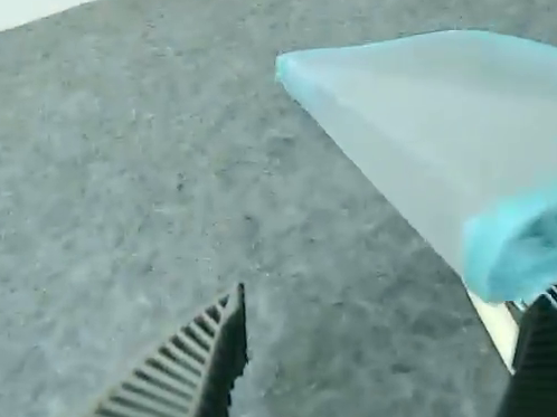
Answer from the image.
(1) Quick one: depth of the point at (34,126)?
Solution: It's roughly 13.9 in from the lens.
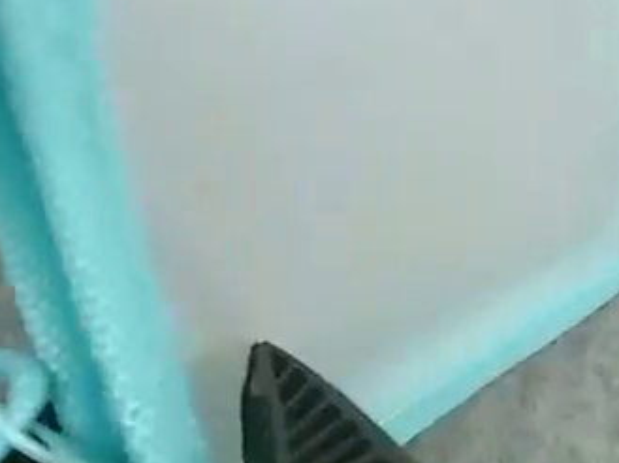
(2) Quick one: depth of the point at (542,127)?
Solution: It's roughly 8.5 in from the lens.
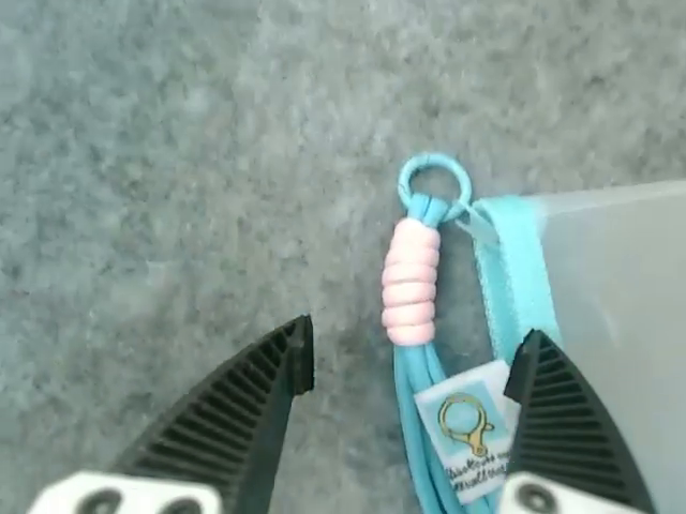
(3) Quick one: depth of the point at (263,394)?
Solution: It's roughly 3.9 in from the lens.
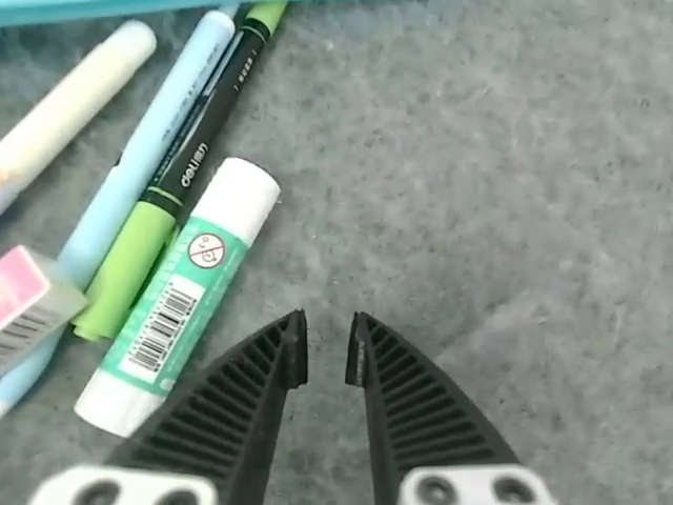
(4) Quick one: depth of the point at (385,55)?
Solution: It's roughly 7.3 in from the lens.
